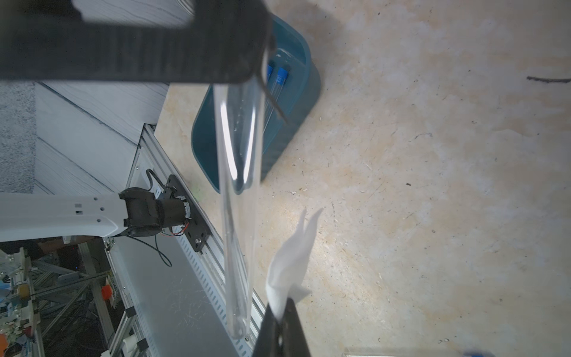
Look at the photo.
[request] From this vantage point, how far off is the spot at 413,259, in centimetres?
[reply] About 24.1cm.
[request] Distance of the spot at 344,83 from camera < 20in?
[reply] yes
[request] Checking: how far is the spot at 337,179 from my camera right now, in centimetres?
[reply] Looks like 28.9cm.
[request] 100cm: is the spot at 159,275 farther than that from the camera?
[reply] no
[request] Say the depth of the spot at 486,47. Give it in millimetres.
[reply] Looks like 202mm.
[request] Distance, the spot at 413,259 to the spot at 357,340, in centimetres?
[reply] It comes to 13.6cm.
